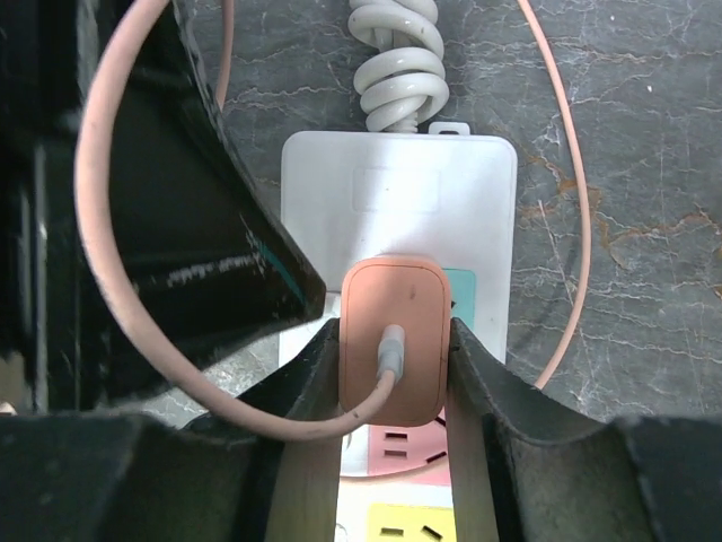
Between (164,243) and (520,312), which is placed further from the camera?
(520,312)

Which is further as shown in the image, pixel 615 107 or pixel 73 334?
pixel 615 107

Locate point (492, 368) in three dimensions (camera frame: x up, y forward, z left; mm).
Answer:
(-20, 100, -28)

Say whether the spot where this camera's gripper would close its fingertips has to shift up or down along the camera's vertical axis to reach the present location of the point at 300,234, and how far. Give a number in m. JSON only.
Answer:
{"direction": "up", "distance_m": 0.030}

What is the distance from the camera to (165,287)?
105mm

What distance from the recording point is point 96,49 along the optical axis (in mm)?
77

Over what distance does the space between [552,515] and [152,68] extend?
0.094 m

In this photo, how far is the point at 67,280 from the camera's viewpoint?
8.1cm

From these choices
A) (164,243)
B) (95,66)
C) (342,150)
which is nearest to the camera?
(95,66)

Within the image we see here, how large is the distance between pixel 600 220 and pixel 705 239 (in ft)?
0.132

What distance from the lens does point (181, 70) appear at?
9.4 centimetres

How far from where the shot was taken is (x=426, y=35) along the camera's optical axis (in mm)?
160

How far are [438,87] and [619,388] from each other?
13.4cm

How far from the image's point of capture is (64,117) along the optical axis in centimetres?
7.8

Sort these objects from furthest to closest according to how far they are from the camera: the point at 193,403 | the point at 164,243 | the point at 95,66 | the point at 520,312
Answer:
the point at 193,403
the point at 520,312
the point at 164,243
the point at 95,66

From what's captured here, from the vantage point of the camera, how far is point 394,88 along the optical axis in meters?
0.156

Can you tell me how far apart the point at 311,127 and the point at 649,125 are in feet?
0.419

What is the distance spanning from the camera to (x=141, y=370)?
0.320ft

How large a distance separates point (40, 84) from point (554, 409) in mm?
96

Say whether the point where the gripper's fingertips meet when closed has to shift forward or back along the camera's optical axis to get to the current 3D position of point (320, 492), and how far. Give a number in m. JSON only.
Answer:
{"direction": "back", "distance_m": 0.048}

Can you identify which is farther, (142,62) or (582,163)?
(582,163)

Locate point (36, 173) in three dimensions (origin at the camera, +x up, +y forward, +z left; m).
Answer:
(0.015, 0.077, 0.049)

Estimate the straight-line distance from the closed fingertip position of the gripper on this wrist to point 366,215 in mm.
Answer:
39

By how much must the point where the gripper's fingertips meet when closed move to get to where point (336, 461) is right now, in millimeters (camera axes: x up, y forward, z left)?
(-31, -24, 17)

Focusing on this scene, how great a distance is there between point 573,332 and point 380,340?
0.101 m

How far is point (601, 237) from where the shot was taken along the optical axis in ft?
0.588

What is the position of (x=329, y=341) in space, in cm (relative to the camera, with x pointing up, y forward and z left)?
(-1.8, 12.3, 0.7)
